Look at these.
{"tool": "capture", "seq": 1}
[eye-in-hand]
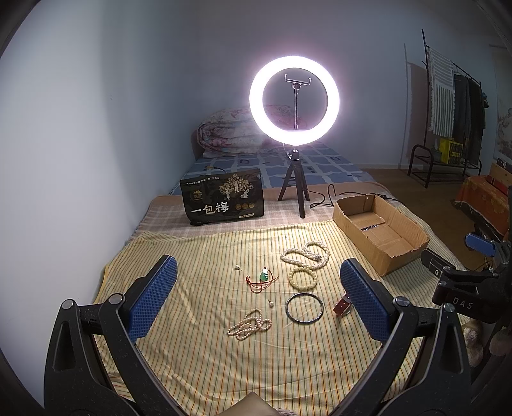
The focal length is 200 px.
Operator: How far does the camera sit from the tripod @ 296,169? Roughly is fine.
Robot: Roughly 59 cm.
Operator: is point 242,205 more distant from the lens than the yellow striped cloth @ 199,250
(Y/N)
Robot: Y.
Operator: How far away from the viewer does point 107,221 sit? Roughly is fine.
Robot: Roughly 43 cm.
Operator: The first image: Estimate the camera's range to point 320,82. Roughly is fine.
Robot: Roughly 46 cm.
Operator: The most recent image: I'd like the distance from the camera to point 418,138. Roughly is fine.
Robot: Roughly 175 cm.
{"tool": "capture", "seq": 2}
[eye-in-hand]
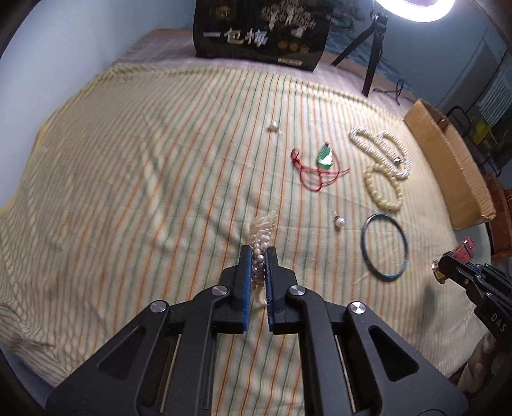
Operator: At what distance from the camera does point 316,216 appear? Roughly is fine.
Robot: Roughly 17 cm.
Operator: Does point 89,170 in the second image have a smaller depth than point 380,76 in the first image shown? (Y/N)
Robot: Y.
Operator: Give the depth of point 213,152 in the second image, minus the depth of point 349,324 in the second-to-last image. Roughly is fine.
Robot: -10 cm.
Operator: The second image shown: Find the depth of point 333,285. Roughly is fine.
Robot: Roughly 14 cm.
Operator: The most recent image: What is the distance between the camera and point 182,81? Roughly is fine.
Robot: Roughly 23 cm.
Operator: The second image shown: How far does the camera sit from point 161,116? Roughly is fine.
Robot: Roughly 19 cm.
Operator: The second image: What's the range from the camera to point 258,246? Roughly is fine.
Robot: Roughly 13 cm.
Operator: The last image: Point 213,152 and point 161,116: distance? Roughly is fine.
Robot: Roughly 9 cm.
